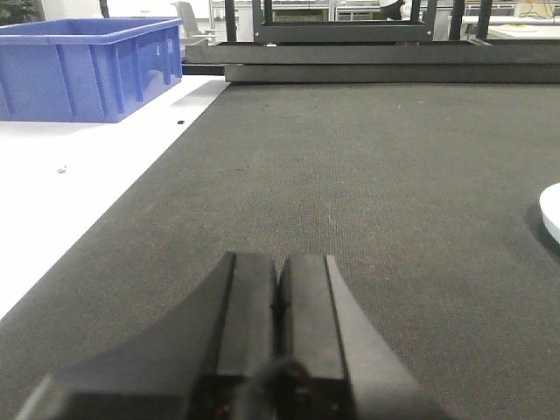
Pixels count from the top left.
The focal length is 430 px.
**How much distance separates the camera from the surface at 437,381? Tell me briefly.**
Looks like 24.7 cm.

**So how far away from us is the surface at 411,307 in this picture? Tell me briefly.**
30.3 cm or so.

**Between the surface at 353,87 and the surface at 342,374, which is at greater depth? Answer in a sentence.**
The surface at 353,87 lies farther out.

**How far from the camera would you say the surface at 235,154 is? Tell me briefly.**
60.6 cm, roughly.

